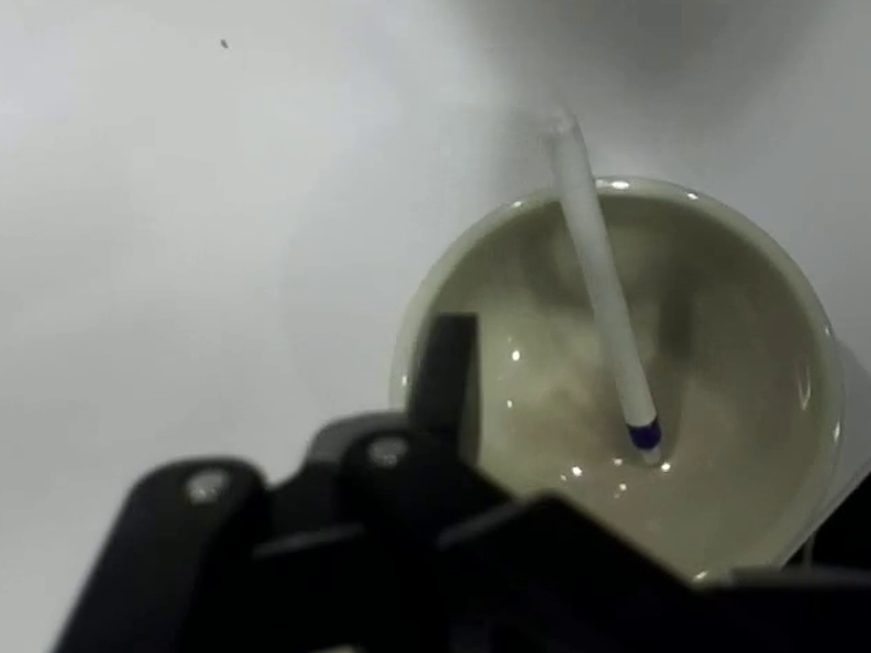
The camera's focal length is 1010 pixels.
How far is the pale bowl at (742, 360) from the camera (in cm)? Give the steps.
Real size ≈ 13.3 cm
Edge pixels: (442, 258), (837, 459)
Size in pixels = √((837 - 442)² + (459 - 258)²) = 443 px
Distance from the camera = focal length · real size / size in pixels = 1010 · 13.3 / 443 = 30.3 cm
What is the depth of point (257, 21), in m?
0.352
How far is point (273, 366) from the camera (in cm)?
35.8
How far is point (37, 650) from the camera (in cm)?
36.9
